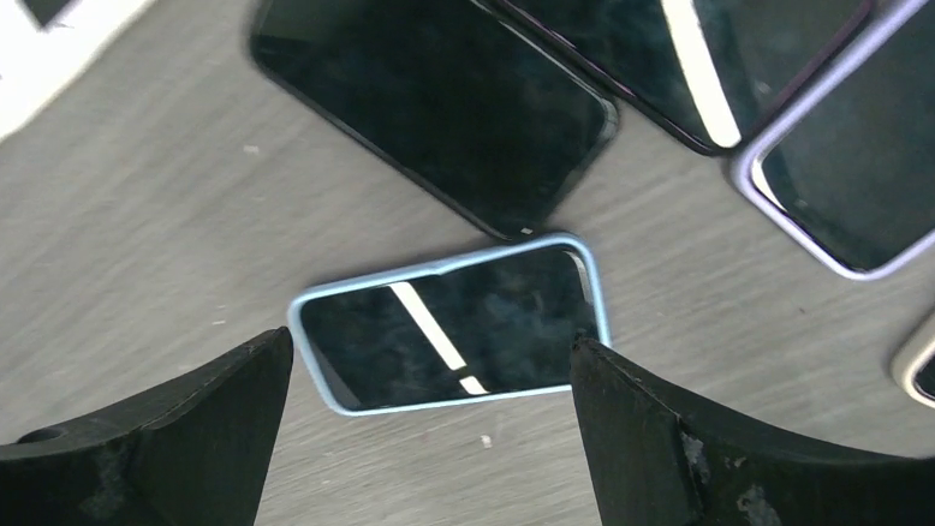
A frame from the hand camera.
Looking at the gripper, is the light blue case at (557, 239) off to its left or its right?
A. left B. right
B.
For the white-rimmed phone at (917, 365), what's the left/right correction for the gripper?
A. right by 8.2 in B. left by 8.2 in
A.
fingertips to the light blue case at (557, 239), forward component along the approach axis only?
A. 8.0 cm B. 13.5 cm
A.
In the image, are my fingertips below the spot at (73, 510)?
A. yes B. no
B.
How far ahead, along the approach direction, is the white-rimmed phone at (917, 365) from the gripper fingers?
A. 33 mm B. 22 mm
A.
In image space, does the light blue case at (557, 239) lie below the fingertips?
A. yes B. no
B.
